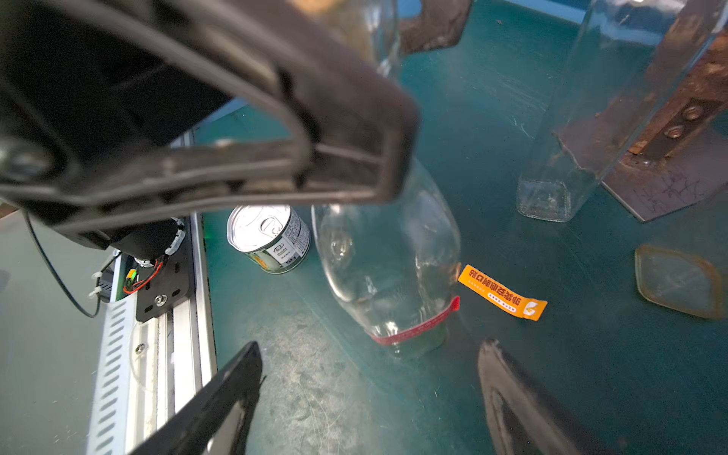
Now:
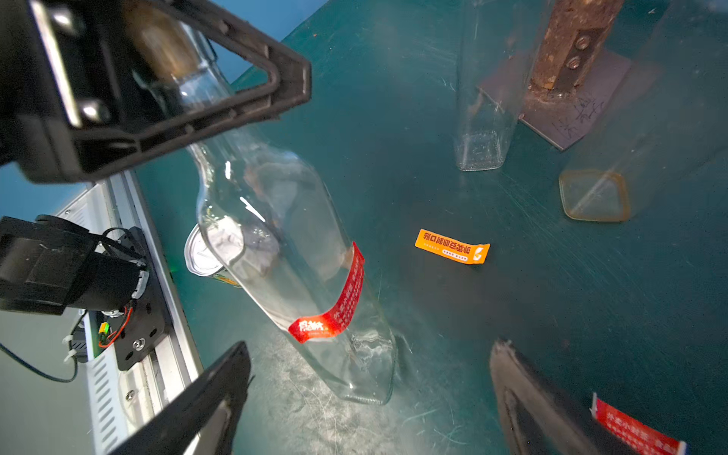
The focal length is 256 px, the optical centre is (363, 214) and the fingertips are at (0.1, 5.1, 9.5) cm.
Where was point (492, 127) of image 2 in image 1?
[563, 178]
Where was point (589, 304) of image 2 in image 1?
[658, 404]
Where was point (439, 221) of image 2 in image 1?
[487, 261]
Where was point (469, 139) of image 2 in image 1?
[537, 185]
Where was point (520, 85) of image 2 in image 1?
[614, 144]
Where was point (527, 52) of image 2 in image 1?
[634, 112]
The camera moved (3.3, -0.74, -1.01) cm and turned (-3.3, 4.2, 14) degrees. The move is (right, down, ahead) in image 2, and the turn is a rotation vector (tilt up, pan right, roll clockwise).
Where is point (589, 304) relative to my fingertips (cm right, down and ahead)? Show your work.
Match in image 1: (658, 404)
Lens distortion: small
Without the rotation = (658, 404) rotated by (3.3, -4.2, -14) degrees = (640, 303)
Shift in x = 640 - 589 = 51 px
Pixels from centre = 640 - 363 = 277 px
Depth = (focal length * move right - pixels from centre * move ahead) / shift = (256 * 3.3 - 277 * (-1.01)) / 51 = (844.8 - (-279.77)) / 51 = 1124.57 / 51 = 22.1 cm
Right of the camera ≈ 19.6 cm
Down from the camera ≈ 7.2 cm
From the fingertips = (right, down, depth) - fingertips = (19.6, 7.2, 22.1) - (0.1, 5.1, 9.5) = (19.5, 2.1, 12.6) cm
Between the fingers? no
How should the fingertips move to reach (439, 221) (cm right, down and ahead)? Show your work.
Match in image 1: (487, 261)
Lens distortion: small
Without the rotation = (487, 261) rotated by (3.3, -4.2, -14) degrees = (470, 217)
Shift in x = 470 - 439 = 31 px
Pixels from centre = 470 - 363 = 107 px
Depth = (focal length * move right - pixels from centre * move ahead) / shift = (256 * 3.3 - 107 * (-1.01)) / 31 = (844.8 - (-108.07)) / 31 = 952.87 / 31 = 30.7 cm
Right of the camera = (x - centre x) * depth / focal length = (439 - 363) * 30.7 / 256 = 9.1 cm
Down from the camera = (y - centre y) * depth / focal length = (221 - 214) * 30.7 / 256 = 0.8 cm
From the fingertips = (right, down, depth) - fingertips = (9.1, 0.8, 30.7) - (0.1, 5.1, 9.5) = (9.0, -4.3, 21.2) cm
Between the fingers? no
